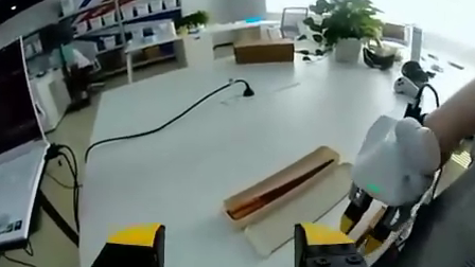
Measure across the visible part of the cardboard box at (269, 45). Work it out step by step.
True size ≈ 29.6 cm
Edges: (233, 45), (293, 45)
Size in the image = 293 - 233 = 60 px
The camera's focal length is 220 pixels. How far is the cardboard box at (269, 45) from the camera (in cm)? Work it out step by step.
Depth = focal length * true size / size in the image = 220 * 29.6 / 60 = 108.5 cm
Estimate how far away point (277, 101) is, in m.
0.681
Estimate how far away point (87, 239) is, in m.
0.287
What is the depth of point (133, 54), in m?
4.494
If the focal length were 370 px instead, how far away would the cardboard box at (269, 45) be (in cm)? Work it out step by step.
Depth = focal length * true size / size in the image = 370 * 29.6 / 60 = 182.5 cm
